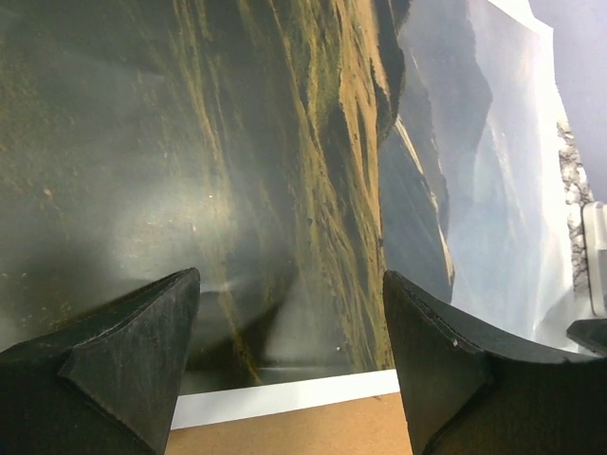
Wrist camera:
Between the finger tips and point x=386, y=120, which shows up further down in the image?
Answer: The finger tips.
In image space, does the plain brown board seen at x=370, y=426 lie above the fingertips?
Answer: No.
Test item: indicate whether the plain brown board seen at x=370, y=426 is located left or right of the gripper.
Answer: Right.
